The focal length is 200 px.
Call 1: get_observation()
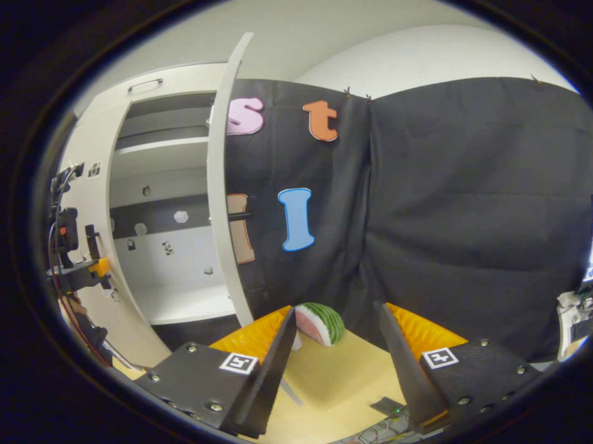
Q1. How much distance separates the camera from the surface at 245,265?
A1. 25.4 inches

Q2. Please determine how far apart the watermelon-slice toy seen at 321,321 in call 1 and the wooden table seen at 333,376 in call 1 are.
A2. 8.0 inches

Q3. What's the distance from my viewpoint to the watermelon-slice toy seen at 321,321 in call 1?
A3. 20.5 inches

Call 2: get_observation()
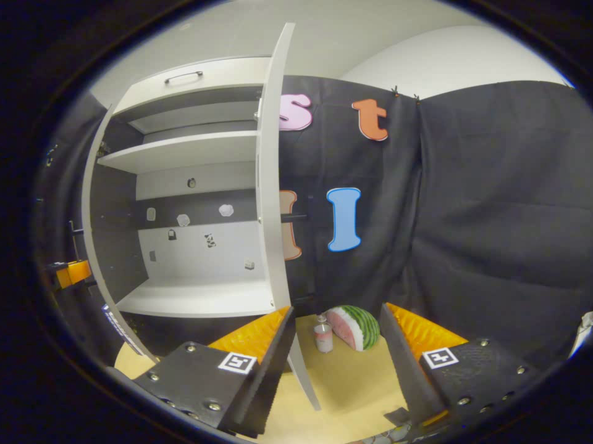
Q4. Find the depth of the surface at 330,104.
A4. 25.4 inches

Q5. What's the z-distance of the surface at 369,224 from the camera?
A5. 27.4 inches

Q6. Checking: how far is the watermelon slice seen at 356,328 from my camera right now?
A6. 18.8 inches

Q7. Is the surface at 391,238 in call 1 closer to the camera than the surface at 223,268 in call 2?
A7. No

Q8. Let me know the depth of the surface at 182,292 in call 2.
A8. 17.4 inches

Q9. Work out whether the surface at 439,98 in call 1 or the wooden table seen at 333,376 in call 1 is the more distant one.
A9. The surface at 439,98 in call 1

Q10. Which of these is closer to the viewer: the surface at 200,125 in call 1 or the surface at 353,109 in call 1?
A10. The surface at 200,125 in call 1

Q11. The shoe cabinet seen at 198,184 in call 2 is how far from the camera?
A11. 20.6 inches

